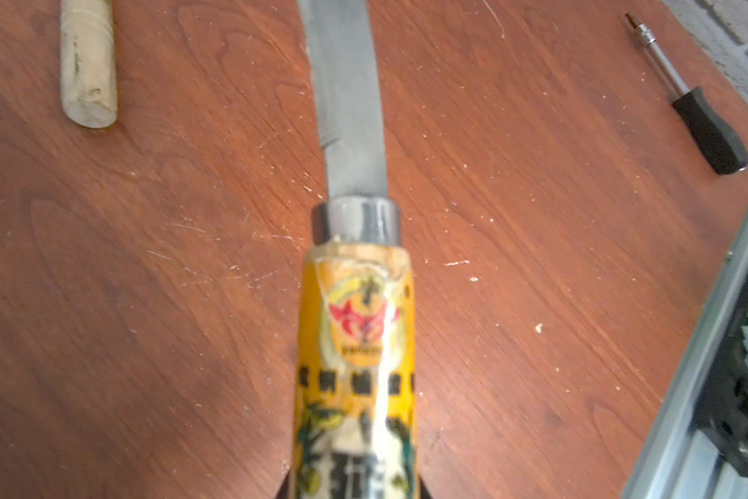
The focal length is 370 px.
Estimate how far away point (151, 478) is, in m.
0.17
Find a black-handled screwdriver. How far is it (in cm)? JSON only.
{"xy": [718, 139], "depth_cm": 34.9}
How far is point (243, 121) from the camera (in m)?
0.23
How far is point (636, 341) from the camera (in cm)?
27.6
